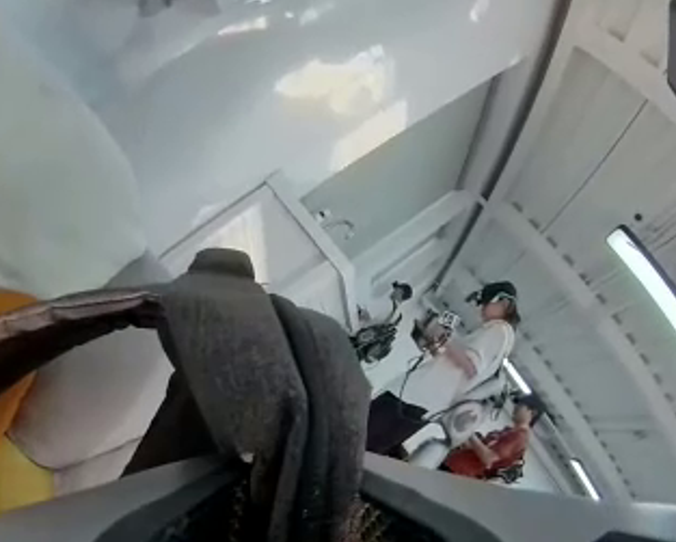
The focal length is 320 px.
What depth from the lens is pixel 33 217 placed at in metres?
0.25

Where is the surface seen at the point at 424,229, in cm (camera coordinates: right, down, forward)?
(85.2, -40.5, 322.3)

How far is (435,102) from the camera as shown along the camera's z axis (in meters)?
1.56

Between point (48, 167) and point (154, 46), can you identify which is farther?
point (154, 46)

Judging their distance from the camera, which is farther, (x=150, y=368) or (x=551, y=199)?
(x=551, y=199)

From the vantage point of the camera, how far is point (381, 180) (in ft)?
7.20

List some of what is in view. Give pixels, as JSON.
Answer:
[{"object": "light strip", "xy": [661, 299]}]

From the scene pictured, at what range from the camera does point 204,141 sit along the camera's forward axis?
931mm

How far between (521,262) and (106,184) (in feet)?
13.30

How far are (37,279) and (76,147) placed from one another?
160 mm

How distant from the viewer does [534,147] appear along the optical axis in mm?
2555

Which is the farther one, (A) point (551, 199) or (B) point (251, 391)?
(A) point (551, 199)

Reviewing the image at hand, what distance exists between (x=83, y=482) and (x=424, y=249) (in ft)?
13.04

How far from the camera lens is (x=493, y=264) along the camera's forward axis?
13.616 feet

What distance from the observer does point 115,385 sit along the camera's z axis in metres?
0.34

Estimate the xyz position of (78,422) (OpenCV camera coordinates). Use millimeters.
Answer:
(-312, 186, 297)

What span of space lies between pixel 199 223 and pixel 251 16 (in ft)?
2.45

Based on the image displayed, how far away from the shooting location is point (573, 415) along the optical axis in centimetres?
397.0
